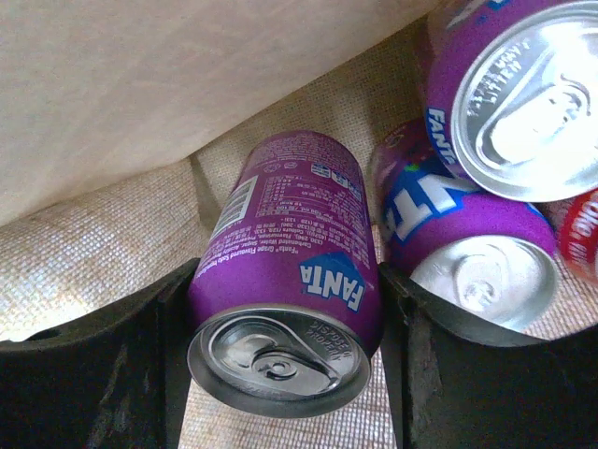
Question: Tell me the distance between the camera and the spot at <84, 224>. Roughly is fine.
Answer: The spot at <84, 224> sits about 169 mm away.

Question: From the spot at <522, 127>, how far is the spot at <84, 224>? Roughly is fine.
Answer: Roughly 179 mm.

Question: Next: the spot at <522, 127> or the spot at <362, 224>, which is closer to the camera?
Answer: The spot at <522, 127> is nearer.

